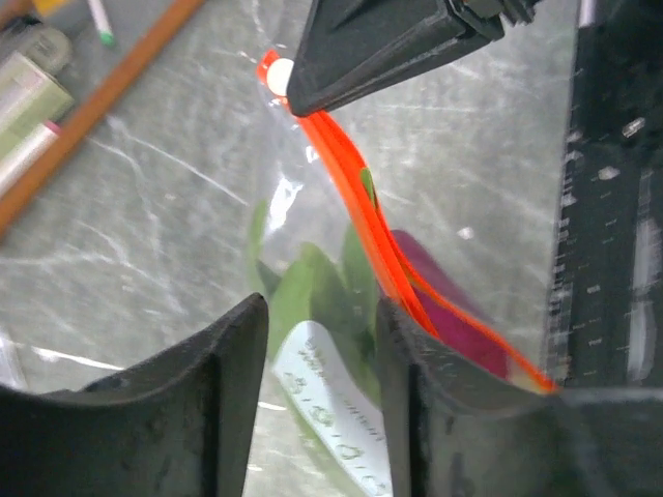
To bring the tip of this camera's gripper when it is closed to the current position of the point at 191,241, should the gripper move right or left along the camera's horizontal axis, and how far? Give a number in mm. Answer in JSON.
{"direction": "left", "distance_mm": 125}

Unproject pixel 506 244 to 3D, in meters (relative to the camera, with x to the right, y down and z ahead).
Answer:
(0.146, -0.003, 0.371)

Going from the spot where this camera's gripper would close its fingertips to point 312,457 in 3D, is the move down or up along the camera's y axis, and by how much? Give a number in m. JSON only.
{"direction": "down", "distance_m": 0.147}

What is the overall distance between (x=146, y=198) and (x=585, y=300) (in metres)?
0.398

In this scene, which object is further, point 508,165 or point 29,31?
point 29,31

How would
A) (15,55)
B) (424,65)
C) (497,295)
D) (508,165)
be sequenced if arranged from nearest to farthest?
(424,65), (497,295), (508,165), (15,55)

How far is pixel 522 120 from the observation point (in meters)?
0.397

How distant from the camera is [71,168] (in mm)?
451

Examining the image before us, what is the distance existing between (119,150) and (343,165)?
34.8cm

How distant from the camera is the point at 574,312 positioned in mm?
349

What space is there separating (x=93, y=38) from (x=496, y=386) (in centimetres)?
54.8

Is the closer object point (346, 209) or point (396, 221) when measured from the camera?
point (346, 209)

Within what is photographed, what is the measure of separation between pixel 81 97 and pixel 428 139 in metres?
0.354

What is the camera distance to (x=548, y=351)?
0.346 m

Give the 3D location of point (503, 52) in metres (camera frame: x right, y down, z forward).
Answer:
(0.163, -0.185, 0.417)

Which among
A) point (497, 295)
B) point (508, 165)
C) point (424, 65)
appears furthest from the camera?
point (508, 165)

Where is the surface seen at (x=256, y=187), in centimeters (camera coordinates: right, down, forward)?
(-6.9, -5.6, 41.6)

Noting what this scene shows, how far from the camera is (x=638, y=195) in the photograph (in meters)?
0.363

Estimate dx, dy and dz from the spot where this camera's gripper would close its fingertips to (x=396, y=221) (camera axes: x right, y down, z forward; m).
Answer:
(0.060, -0.042, 0.241)

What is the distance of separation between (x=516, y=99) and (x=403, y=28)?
0.960ft

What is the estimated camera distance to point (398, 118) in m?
0.414

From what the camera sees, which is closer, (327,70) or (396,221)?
(327,70)

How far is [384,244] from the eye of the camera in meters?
0.165

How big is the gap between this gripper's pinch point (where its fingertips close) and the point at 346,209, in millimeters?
49

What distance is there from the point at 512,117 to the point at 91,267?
0.411m

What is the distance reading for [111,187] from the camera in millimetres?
438

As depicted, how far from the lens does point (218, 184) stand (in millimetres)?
423
